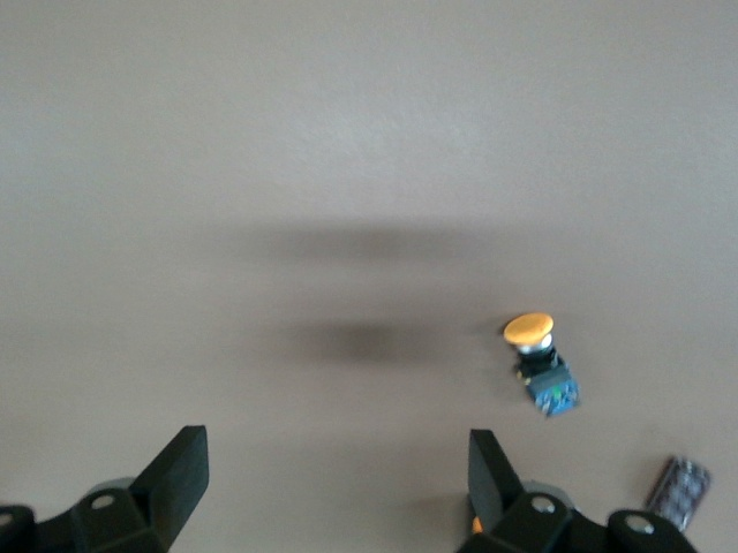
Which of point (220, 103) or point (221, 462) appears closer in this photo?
point (220, 103)

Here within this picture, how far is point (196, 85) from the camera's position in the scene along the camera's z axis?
342 millimetres

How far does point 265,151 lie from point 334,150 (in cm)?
5.5

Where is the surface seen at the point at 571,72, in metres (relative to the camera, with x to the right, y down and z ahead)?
(0.150, -0.156, 0.333)

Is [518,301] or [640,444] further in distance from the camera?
[640,444]

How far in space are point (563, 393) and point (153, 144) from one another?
38.5 cm

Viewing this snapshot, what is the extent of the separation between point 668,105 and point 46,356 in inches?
21.86

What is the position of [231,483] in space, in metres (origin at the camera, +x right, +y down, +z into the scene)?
(-0.132, 0.192, 0.415)

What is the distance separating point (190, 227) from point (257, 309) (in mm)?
87

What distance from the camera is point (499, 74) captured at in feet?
1.099

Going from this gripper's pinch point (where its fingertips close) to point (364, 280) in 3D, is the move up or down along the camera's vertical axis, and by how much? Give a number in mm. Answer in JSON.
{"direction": "up", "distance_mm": 58}

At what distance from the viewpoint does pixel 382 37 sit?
331mm

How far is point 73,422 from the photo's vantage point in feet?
1.328

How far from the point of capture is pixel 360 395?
39.3cm

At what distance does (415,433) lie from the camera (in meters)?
0.400

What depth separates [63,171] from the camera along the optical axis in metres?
0.358

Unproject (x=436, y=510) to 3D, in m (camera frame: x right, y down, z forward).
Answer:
(0.060, 0.219, 0.416)

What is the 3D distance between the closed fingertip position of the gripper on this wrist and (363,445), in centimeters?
25.6

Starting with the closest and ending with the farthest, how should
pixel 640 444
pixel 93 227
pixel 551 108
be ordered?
pixel 551 108 < pixel 93 227 < pixel 640 444

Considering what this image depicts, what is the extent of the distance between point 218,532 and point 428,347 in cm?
27.4

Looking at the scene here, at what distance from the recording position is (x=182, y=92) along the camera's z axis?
343mm

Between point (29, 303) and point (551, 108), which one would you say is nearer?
point (551, 108)

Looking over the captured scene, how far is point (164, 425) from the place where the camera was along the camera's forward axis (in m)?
0.404

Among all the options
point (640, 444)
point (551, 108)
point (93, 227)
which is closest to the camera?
point (551, 108)

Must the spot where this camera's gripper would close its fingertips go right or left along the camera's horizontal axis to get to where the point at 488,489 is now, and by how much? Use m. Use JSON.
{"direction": "right", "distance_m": 0.043}

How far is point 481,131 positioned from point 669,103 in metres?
0.143

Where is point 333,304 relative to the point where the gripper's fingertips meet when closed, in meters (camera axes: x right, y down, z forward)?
(-0.021, -0.037, 0.212)
